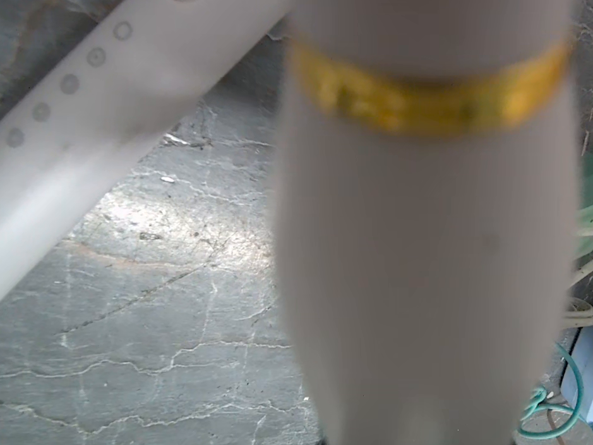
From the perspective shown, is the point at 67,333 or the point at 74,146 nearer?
the point at 74,146

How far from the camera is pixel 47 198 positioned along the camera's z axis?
114 mm

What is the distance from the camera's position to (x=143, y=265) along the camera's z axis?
154mm

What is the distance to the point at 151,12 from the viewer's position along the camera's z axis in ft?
0.328

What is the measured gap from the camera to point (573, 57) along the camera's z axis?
152mm

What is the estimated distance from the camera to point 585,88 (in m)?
0.162

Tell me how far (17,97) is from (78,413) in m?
0.104

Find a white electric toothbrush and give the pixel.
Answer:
(429, 201)

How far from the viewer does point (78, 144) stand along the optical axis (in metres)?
0.109

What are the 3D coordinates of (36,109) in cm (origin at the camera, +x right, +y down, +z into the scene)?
(-5.2, -2.3, 10.7)

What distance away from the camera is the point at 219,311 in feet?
0.558

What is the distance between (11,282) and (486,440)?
0.115m

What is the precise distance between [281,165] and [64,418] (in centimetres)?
11.0

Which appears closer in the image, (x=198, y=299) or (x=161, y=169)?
(x=161, y=169)

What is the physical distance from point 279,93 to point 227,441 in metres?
0.145

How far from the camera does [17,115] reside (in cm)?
10.9

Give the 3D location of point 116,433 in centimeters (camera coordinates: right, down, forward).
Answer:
(-6.1, 7.2, 18.5)

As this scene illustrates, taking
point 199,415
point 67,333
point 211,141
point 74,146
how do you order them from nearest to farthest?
point 74,146 < point 211,141 < point 67,333 < point 199,415
